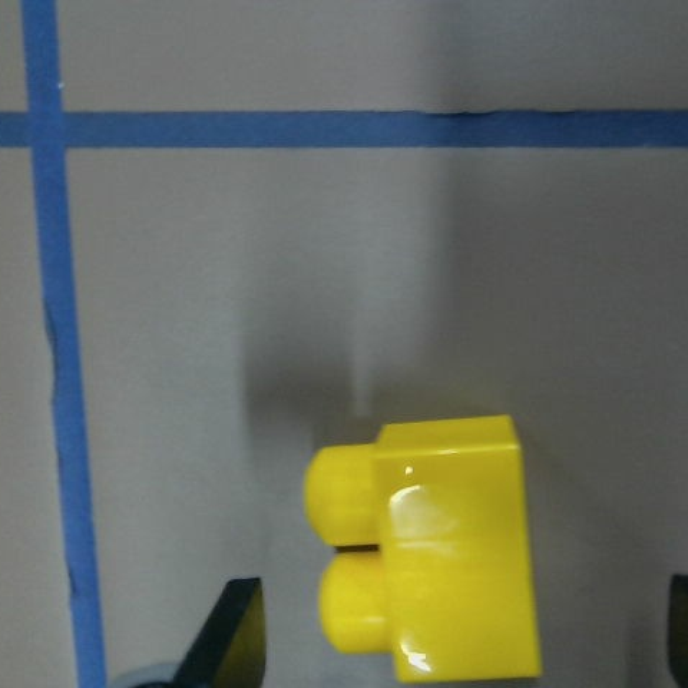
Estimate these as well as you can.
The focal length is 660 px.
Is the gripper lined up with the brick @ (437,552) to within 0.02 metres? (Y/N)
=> Y
